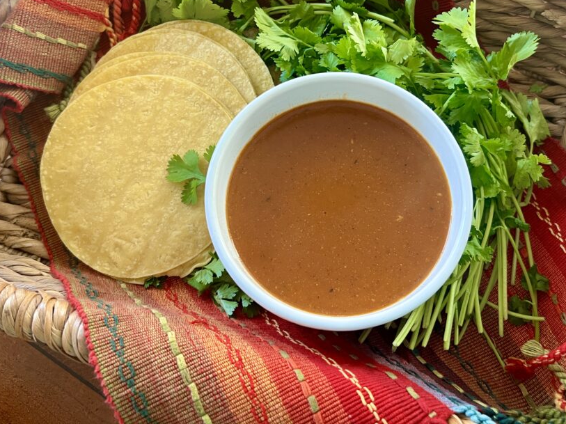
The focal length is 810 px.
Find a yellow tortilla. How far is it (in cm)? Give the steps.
Position in the image: (129, 174)
Edges: (107, 273), (150, 75)
Size in pixels = sqrt((150 - 107)^2 + (273 - 75)^2) = 203 px
Physical size ≈ 12.9 cm
Distance from the camera = focal length * physical size / size in pixels = 810 * 12.9 / 203 = 51.5 cm
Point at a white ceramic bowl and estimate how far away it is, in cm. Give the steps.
Position in the image: (354, 94)
Edges: (211, 162), (470, 209)
Size in pixels = sqrt((470 - 211)^2 + (209 - 162)^2) = 263 px
Physical size ≈ 15.6 cm
Distance from the camera = focal length * physical size / size in pixels = 810 * 15.6 / 263 = 48.0 cm
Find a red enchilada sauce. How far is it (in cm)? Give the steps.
Position in the image: (337, 208)
Edges: (228, 191), (447, 225)
Size in pixels = sqrt((447 - 228)^2 + (225 - 191)^2) = 222 px
Physical size ≈ 13.1 cm
Distance from the camera = focal length * physical size / size in pixels = 810 * 13.1 / 222 = 47.8 cm
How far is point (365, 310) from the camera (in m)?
0.469
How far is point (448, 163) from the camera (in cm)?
47.9
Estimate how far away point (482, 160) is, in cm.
47.2
